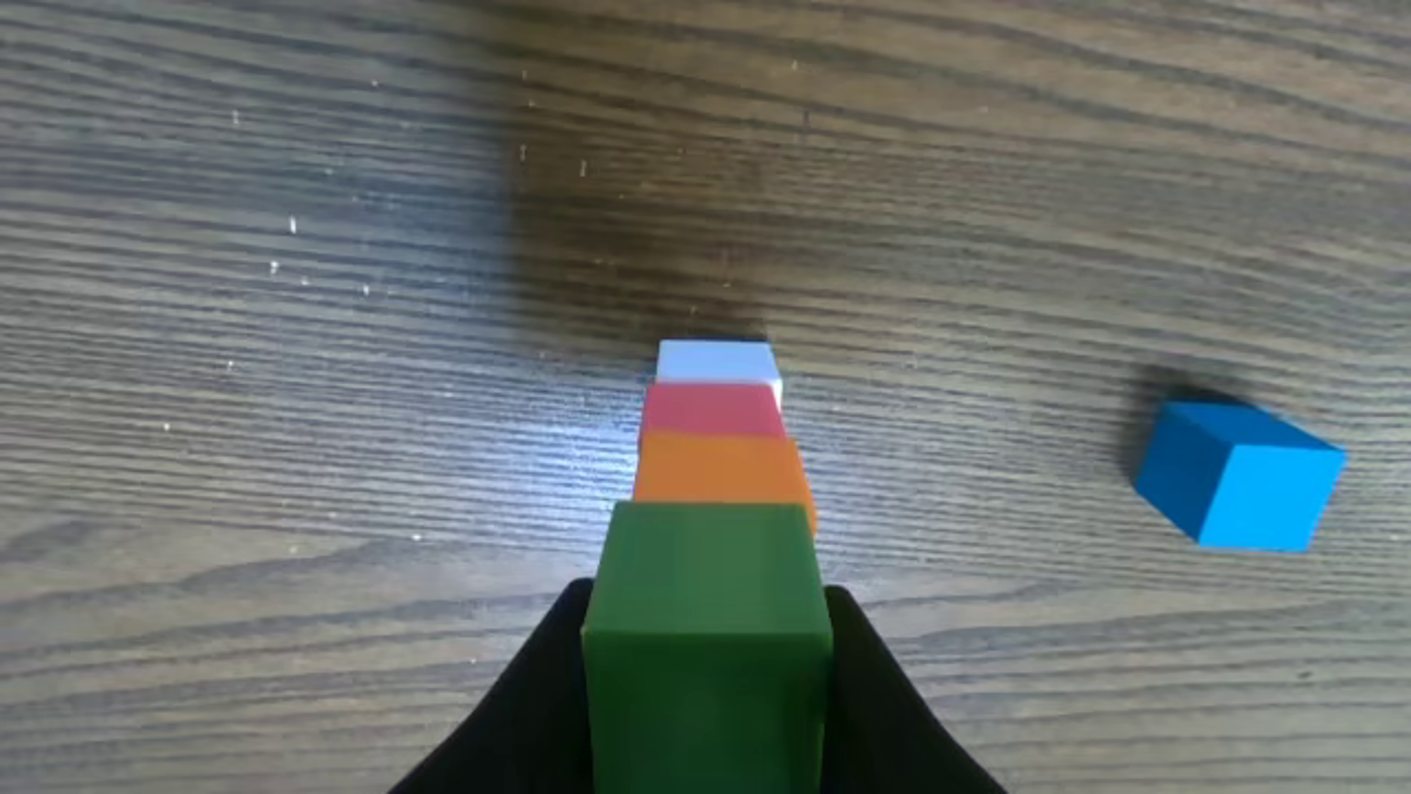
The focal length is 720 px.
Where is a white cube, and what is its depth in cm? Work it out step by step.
Location: (717, 360)
Endpoints: (660, 353), (779, 375)
Apparent size = √((779 − 660)² + (375 − 353)²) = 121 px
Physical size ≈ 2.7 cm
Depth = focal length × physical size ÷ apparent size = 720 × 2.7 ÷ 121 = 16.1 cm
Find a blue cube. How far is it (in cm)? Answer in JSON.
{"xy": [1240, 470], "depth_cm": 15.7}
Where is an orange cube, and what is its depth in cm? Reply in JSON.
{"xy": [724, 477], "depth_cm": 10.9}
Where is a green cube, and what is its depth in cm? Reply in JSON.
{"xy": [706, 629], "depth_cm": 7.6}
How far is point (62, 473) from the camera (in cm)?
17.8
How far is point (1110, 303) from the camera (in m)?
0.170
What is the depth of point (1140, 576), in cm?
19.7
